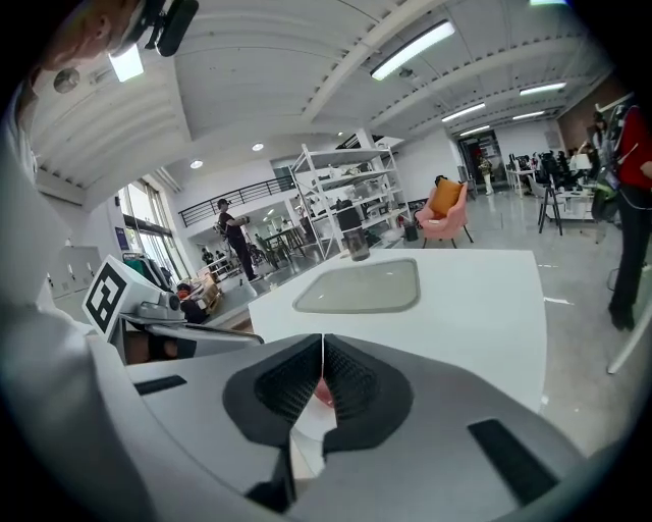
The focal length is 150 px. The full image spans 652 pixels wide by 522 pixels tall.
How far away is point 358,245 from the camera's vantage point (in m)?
0.621

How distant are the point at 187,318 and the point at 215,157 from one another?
21.487 feet

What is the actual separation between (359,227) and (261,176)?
751.5 centimetres

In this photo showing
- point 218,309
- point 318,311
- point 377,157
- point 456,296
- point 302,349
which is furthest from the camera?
point 377,157

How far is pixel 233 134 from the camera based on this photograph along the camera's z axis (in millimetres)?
1801

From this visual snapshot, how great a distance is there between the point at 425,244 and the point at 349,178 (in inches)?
66.18

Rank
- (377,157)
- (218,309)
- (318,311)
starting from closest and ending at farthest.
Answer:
(318,311)
(218,309)
(377,157)

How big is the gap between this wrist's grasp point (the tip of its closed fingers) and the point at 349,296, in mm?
323

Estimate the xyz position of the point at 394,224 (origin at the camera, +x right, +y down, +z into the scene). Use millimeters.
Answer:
(1648, -801, 3416)

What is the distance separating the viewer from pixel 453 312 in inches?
8.87

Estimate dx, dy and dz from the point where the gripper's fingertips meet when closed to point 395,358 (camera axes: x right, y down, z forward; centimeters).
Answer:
(4.4, -0.1, -3.9)

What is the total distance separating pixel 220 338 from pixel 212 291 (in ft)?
11.086

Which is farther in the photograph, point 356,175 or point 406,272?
point 356,175

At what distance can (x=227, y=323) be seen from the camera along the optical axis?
184.4 cm

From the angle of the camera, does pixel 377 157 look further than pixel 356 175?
Yes

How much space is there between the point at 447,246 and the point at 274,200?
21.815 feet

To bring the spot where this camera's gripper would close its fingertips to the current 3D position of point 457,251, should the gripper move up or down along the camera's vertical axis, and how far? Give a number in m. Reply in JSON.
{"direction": "up", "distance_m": 0.076}

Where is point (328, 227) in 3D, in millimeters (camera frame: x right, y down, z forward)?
(53, -474, 2339)

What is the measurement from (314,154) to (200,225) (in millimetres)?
6688

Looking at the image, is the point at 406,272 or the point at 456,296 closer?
the point at 456,296

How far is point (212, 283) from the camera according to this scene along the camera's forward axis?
9.248 feet

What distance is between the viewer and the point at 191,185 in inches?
206.32

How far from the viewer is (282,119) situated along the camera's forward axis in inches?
82.93

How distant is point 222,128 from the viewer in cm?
165.8

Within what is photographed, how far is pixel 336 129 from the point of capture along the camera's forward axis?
2723 mm

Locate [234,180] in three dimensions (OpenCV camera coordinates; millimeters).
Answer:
(-4100, -3533, 5986)

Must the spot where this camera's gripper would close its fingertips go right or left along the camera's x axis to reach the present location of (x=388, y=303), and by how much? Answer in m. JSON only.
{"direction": "right", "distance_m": 0.149}
